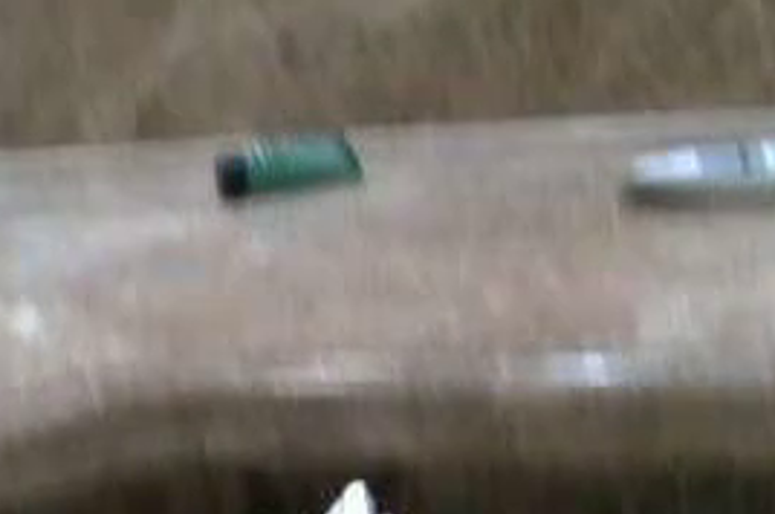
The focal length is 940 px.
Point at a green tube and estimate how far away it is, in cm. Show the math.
Location: (322, 160)
Edge pixels: (218, 175), (355, 153)
Size in pixels = √((355 − 218)² + (175 − 153)²) = 139 px
Real size ≈ 9.7 cm
Depth = focal length × real size / size in pixels = 940 × 9.7 / 139 = 65.6 cm
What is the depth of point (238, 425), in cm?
42.7
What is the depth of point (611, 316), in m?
0.428
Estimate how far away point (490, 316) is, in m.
0.441
